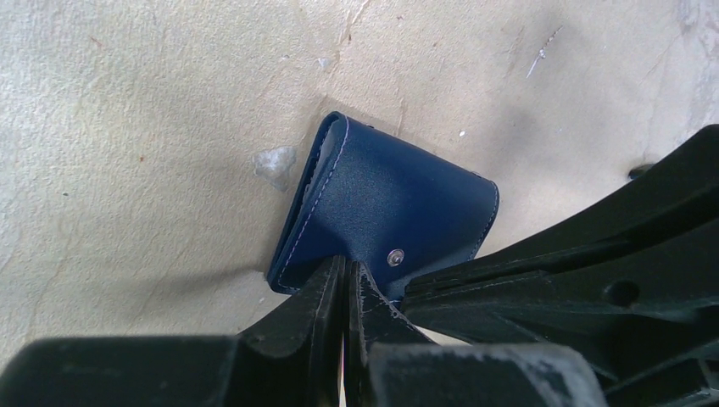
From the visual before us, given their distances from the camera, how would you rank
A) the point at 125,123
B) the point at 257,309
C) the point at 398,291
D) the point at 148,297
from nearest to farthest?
the point at 125,123 → the point at 148,297 → the point at 257,309 → the point at 398,291

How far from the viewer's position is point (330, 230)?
0.143 meters

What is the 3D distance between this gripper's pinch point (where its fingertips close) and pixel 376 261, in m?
0.018

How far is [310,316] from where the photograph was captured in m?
0.086

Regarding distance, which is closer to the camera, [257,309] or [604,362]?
[604,362]

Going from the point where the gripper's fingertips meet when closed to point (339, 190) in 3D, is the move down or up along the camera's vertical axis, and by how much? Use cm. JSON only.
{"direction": "up", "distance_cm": 3.0}

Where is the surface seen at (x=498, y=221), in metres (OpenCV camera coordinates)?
(0.085, 0.011, 0.232)

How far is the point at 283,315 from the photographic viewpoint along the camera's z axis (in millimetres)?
87

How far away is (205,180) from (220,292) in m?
0.046

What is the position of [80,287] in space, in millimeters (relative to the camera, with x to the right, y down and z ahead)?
(-90, 26, 115)

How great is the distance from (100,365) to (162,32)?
0.335 ft

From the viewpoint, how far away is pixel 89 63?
0.319 ft

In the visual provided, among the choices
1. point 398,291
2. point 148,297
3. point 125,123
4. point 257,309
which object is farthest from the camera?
point 398,291

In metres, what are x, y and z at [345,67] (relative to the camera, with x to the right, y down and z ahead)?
(-0.007, -0.052, 0.138)

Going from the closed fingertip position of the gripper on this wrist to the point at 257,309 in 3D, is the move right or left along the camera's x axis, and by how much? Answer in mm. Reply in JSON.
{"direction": "left", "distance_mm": 38}

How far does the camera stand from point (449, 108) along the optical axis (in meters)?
0.175

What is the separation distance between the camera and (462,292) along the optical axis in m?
0.141

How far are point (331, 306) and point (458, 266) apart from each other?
69 mm

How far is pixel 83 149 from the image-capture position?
10.3 cm

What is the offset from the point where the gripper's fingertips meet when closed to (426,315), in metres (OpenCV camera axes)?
(0.033, 0.022, 0.004)

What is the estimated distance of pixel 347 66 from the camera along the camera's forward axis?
0.139 m

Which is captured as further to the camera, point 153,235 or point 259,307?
point 259,307

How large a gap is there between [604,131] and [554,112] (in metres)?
0.076

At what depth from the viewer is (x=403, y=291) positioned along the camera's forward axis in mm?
176

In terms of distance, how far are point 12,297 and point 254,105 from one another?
0.091 m

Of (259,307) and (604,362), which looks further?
(259,307)

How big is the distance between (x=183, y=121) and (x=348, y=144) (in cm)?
5.4
